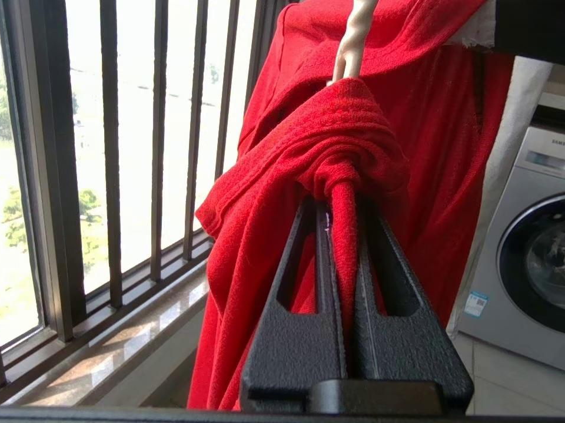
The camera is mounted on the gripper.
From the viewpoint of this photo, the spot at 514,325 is 1.35m away.
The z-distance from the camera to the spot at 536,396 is 1.24m.
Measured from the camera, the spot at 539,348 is 1.34m away.
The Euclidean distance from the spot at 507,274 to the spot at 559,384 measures 0.44m.
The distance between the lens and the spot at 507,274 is 1.29m.
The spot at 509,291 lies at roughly 1.29m from the camera.
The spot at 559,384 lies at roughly 1.28m from the camera.
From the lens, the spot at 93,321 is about 0.93m away.
